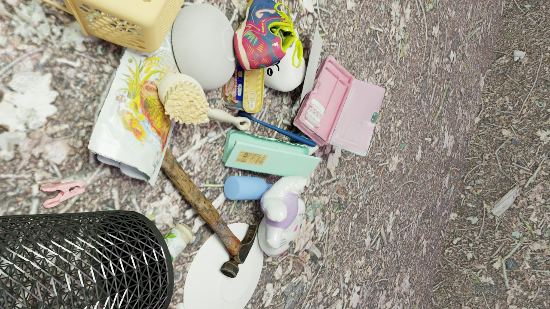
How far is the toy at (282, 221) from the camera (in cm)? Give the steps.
Opposite edges: (285, 176), (279, 255)
Physical span ≈ 16.8 cm
Span in the image = √((285 - 279)² + (255 - 176)²) = 79 px
Focal length ≈ 390 px
Distance = focal length × physical span / span in the image = 390 × 16.8 / 79 = 82.9 cm
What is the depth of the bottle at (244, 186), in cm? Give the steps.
Opposite edges: (223, 185), (272, 185)
Physical span ≈ 10.0 cm
Span in the image = 272 - 223 = 49 px
Distance = focal length × physical span / span in the image = 390 × 10.0 / 49 = 79.6 cm
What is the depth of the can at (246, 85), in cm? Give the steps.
Opposite edges: (237, 62), (237, 109)
Physical span ≈ 8.7 cm
Span in the image = 109 - 62 = 47 px
Distance = focal length × physical span / span in the image = 390 × 8.7 / 47 = 72.2 cm
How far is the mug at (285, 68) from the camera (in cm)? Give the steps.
Opposite edges: (293, 42), (293, 90)
Physical span ≈ 9.7 cm
Span in the image = 90 - 42 = 48 px
Distance = focal length × physical span / span in the image = 390 × 9.7 / 48 = 78.8 cm
